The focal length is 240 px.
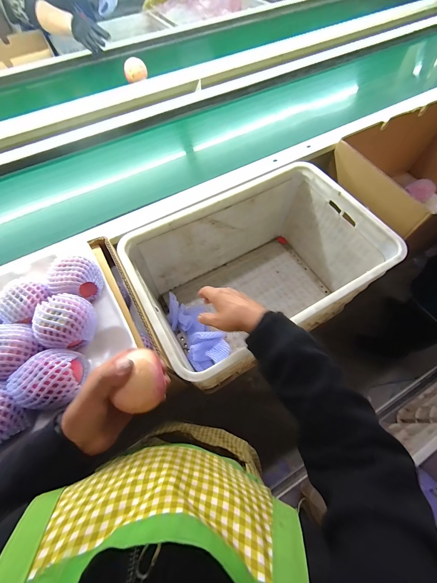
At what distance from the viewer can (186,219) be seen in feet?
1.828

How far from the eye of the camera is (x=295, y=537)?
181 millimetres

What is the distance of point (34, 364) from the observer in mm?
300

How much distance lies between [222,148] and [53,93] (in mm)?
823

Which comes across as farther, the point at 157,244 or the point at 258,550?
the point at 157,244

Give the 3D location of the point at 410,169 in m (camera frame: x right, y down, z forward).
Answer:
(0.719, -0.456, 0.902)

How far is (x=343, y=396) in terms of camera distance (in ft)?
0.891

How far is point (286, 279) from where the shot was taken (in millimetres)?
784

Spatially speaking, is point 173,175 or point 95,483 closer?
point 95,483

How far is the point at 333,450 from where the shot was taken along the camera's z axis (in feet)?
0.839

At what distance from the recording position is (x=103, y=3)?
3.131 feet

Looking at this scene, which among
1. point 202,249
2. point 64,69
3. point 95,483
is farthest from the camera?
point 64,69

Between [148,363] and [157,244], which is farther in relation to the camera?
[157,244]

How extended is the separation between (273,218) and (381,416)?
2.359 ft

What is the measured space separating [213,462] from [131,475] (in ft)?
0.264

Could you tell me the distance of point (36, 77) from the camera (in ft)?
3.186

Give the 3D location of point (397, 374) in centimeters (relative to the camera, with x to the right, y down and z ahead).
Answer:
(88.9, 41.0, 119.2)

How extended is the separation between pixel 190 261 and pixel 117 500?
22.50 inches

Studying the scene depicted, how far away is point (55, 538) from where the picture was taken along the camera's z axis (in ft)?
0.534

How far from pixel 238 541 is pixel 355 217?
60.9 centimetres

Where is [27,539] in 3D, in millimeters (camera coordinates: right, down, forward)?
(-131, 170, 165)

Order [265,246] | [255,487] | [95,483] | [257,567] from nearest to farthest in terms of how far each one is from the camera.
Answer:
[257,567]
[95,483]
[255,487]
[265,246]

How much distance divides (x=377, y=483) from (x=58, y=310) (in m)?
0.413
